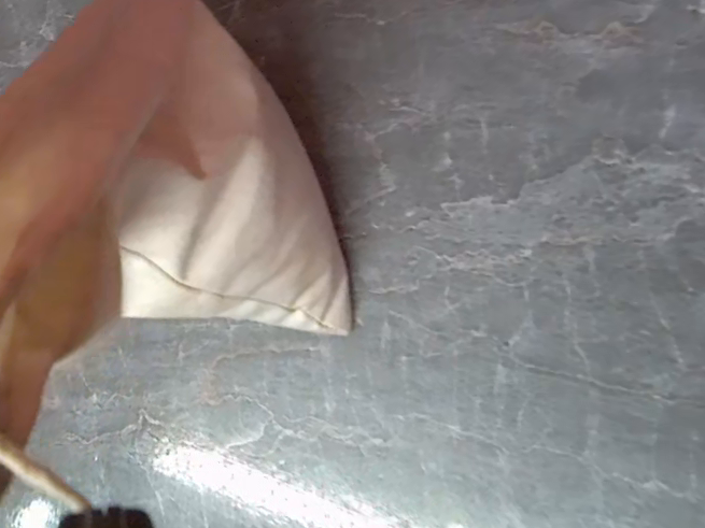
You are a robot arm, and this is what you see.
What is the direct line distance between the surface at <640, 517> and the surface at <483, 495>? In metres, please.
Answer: Roughly 0.054 m.
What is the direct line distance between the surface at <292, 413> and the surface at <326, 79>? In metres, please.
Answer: Roughly 0.156 m.
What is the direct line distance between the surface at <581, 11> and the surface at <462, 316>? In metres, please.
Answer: Roughly 0.128 m.
